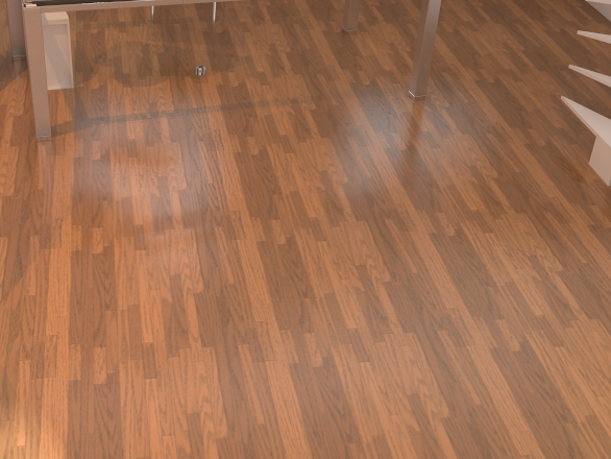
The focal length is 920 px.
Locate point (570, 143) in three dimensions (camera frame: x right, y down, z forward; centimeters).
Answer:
(147, -48, 512)

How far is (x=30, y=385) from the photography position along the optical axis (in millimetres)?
3273

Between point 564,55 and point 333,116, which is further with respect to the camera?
point 564,55

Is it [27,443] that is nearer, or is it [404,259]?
[27,443]

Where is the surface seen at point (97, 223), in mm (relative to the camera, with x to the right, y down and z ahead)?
(-930, -26, 4135)

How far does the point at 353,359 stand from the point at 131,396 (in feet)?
2.76

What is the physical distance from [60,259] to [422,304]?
1528 mm

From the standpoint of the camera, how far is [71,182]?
440 cm

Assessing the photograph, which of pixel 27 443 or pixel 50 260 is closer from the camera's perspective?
pixel 27 443

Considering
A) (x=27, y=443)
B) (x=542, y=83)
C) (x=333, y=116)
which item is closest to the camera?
(x=27, y=443)

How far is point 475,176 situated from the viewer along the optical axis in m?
4.74

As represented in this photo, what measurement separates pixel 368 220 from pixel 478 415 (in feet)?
4.17

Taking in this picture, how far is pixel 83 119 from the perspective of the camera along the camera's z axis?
493 cm

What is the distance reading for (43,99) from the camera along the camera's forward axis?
461 cm

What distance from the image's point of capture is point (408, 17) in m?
6.53

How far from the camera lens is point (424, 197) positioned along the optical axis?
4530 millimetres

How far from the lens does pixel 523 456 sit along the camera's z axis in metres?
3.17

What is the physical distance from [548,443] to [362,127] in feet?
7.67

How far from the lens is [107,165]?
4555mm

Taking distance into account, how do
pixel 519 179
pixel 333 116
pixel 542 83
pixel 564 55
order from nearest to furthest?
pixel 519 179
pixel 333 116
pixel 542 83
pixel 564 55

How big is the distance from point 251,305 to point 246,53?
8.20 feet

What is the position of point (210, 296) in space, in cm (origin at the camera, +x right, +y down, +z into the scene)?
(-39, 27, 376)

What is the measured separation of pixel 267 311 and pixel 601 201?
1925 millimetres
